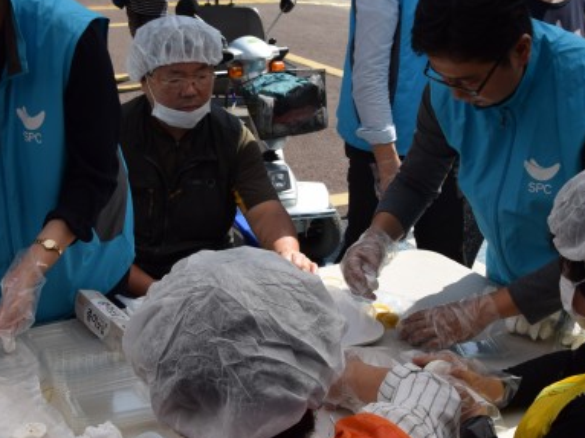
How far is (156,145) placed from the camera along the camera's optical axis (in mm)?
3114

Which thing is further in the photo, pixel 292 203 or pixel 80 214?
pixel 292 203

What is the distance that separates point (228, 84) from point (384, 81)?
4.82 feet

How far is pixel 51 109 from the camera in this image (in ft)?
7.32

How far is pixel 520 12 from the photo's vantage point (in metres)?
2.32

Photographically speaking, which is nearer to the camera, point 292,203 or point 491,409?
point 491,409

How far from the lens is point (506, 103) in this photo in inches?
96.7

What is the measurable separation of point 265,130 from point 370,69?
107cm

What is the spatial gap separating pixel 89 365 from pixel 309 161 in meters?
4.65

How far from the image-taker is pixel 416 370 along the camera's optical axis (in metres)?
2.02

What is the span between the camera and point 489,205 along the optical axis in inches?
102

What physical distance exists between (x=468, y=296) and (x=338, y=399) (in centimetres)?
70

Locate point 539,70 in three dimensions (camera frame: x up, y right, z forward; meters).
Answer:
(0.38, 0.62, 2.43)

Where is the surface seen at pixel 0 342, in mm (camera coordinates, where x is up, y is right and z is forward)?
(-314, -736, 2314)

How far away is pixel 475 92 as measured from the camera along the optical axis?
2412 mm

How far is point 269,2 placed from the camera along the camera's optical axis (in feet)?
46.6

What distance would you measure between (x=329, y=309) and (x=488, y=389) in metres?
0.78

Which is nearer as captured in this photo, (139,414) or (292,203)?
(139,414)

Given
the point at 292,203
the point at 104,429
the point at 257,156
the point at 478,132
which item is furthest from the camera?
the point at 292,203

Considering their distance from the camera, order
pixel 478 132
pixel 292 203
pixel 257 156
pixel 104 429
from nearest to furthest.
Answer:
pixel 104 429 < pixel 478 132 < pixel 257 156 < pixel 292 203

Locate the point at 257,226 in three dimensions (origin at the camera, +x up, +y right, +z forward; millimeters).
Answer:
(-25, -118, 3110)

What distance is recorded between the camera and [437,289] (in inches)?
110

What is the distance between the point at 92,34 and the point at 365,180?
1547 millimetres
